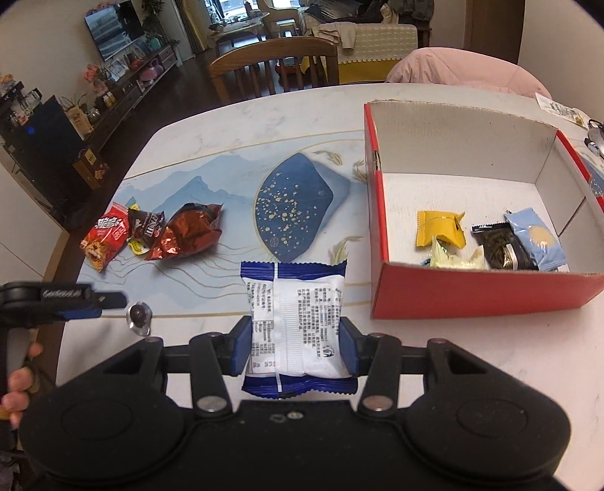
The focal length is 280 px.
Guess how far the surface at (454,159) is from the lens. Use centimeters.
Around 31.1 cm.
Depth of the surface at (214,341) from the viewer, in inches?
Roughly 4.0 in.
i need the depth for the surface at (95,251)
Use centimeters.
It's 33.3 cm away.
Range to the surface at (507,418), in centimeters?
About 4.1 cm.
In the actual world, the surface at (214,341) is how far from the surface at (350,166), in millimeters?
I get 332 mm.
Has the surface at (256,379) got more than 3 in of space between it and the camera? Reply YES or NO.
YES
